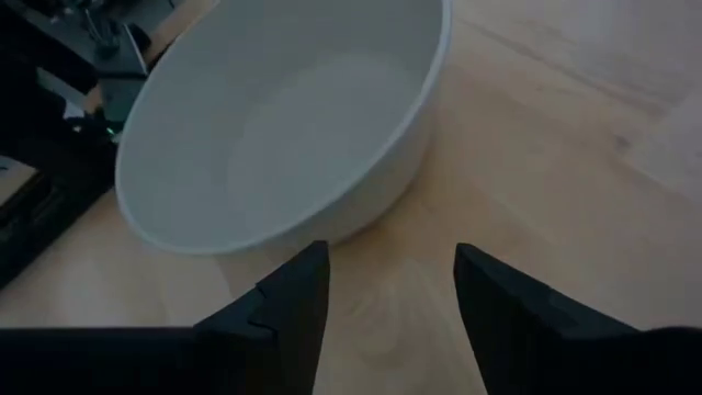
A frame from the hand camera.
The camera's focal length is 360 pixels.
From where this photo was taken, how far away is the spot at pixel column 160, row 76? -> Roughly 7.9 inches
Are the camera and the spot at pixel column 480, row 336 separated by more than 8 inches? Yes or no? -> No
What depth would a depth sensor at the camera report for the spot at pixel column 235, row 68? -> Roughly 8.8 inches
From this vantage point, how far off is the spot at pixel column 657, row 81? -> Roughly 5.9 inches
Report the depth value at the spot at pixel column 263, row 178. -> Roughly 8.5 inches
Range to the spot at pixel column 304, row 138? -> Roughly 8.6 inches
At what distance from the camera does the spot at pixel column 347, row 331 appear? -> Roughly 6.4 inches
